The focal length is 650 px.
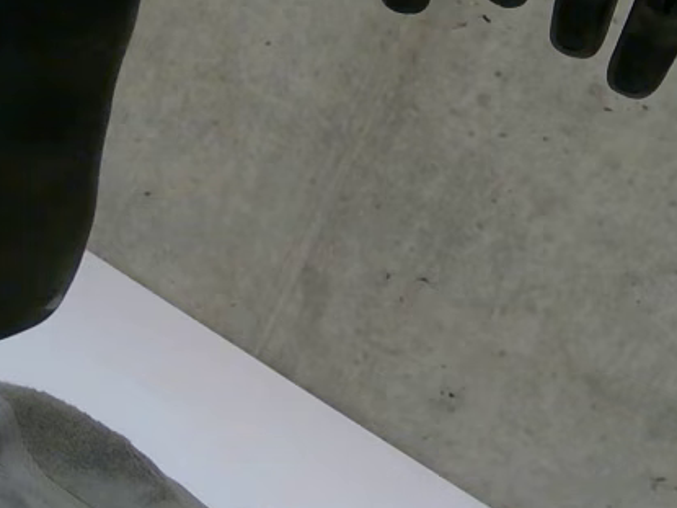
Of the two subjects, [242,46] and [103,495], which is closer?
[103,495]

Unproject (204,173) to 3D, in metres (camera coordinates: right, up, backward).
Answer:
(-0.152, 0.092, -0.748)

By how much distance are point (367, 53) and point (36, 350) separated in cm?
42.7

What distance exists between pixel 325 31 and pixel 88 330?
0.391 meters

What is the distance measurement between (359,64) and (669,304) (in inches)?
15.12

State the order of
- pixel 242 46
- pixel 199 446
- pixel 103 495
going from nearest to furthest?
pixel 103 495 → pixel 199 446 → pixel 242 46

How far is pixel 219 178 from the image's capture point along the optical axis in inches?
29.14

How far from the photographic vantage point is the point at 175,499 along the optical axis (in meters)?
0.419

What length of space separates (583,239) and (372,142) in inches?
9.13

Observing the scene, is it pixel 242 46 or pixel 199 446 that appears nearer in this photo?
pixel 199 446

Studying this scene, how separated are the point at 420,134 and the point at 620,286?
243mm

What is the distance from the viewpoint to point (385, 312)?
66.8 centimetres

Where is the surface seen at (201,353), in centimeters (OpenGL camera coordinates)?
(-14.3, -10.4, -69.2)

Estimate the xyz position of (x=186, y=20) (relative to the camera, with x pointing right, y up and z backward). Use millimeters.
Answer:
(-175, 272, -751)

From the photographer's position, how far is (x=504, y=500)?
626 mm

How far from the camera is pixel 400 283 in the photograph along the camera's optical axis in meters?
0.661

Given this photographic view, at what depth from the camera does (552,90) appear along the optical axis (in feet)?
1.946

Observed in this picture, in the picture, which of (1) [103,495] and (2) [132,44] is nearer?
(1) [103,495]

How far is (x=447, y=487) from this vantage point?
63.2 centimetres

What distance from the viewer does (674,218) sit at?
55.6cm

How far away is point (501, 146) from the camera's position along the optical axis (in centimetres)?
61.4

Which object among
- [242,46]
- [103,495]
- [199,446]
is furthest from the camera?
[242,46]

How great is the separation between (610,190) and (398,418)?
0.310 metres
